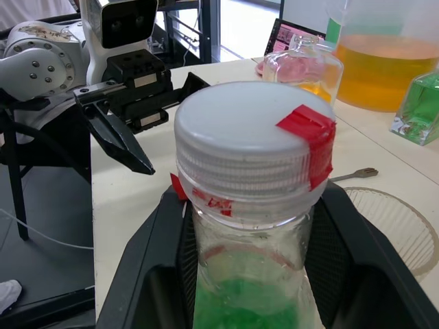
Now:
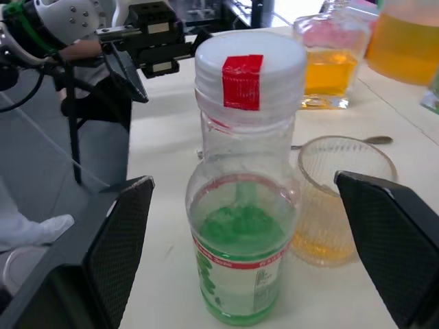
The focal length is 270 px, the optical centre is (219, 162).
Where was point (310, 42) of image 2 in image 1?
[285, 79]
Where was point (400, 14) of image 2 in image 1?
[357, 47]
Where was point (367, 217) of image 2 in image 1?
on the gripper
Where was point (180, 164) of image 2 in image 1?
hidden
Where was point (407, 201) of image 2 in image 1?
on the gripper
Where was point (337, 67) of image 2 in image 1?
hidden
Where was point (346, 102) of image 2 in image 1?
hidden
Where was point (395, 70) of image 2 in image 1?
[359, 99]
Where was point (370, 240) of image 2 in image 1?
on the gripper
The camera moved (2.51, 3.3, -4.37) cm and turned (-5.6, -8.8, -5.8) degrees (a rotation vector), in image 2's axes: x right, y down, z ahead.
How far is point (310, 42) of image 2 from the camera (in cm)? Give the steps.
In image 1: (285, 79)
Lens distortion: small
Corrected for the turn = (285, 79) rotated by (5.6, 8.8, 5.8) degrees = (345, 54)
Disparity in x = 345 - 310 = 35 px
Pixels from centre = 345 - 219 = 126 px
Depth = (focal length * move right - pixels from centre * move ahead) / disparity = (270 * 2.51 - 126 * (-4.37)) / 35 = (677.7 - (-550.62)) / 35 = 1228.32 / 35 = 35.1 cm
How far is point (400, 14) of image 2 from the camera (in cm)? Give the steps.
In image 1: (357, 47)
Lens distortion: small
Corrected for the turn = (357, 47) rotated by (5.6, 8.8, 5.8) degrees = (438, 19)
Disparity in x = 438 - 400 = 38 px
Pixels from centre = 438 - 219 = 219 px
Depth = (focal length * move right - pixels from centre * move ahead) / disparity = (270 * 2.51 - 219 * (-4.37)) / 38 = (677.7 - (-957.03)) / 38 = 1634.73 / 38 = 43.0 cm
